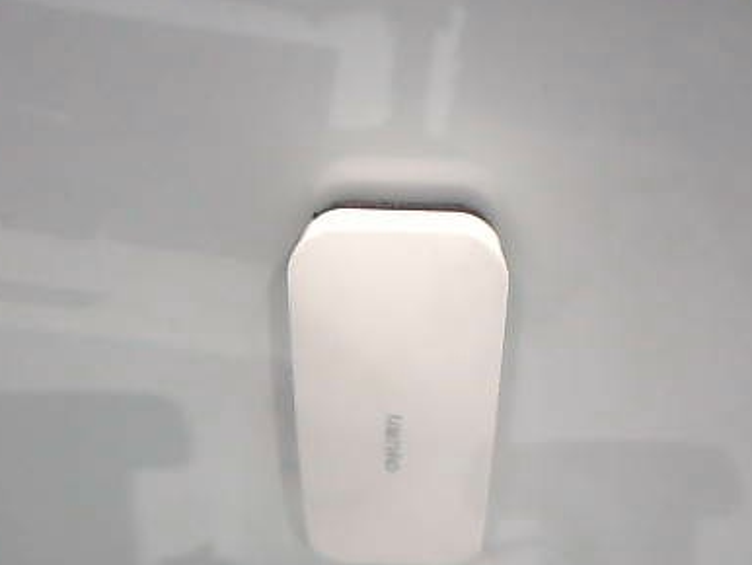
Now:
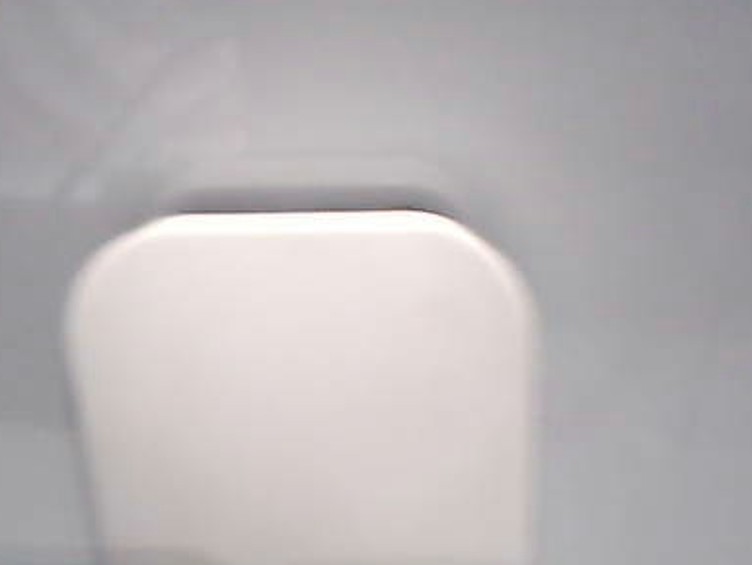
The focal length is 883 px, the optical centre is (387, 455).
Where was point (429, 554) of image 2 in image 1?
[449, 385]
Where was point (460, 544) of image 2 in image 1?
[465, 381]
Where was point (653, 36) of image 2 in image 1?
[591, 123]
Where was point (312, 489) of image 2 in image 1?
[394, 350]
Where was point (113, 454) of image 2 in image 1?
[301, 327]
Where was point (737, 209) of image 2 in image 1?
[632, 213]
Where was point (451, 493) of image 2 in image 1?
[462, 357]
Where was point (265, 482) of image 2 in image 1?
[372, 345]
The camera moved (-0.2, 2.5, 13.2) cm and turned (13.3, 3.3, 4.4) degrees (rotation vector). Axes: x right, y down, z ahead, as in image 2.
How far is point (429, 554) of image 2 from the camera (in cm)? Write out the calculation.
In image 1: (449, 385)
Lens distortion: small
With the camera's turn undone = (449, 385) rotated by (-13.3, -3.3, -4.4) degrees = (401, 588)
Shift in y = 588 - 554 = 34 px
Pixels from centre = 588 - 455 = 133 px
Depth = (focal length * move down - pixels from centre * move ahead) / shift = (883 * 2.5 - 133 * 13.2) / 34 = (2207.5 - 1755.6) / 34 = 451.9 / 34 = 13.3 cm
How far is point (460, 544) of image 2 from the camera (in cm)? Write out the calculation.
In image 1: (465, 381)
Lens distortion: small
With the camera's turn undone = (465, 381) rotated by (-13.3, -3.3, -4.4) degrees = (416, 583)
Shift in x = 416 - 460 = -44 px
Pixels from centre = 416 - 387 = 29 px
Depth = (focal length * move right - pixels from centre * move ahead) / shift = (883 * (-0.2) - 29 * 13.2) / (-44) = (-176.6 - 382.8) / (-44) = -559.4 / (-44) = 12.7 cm
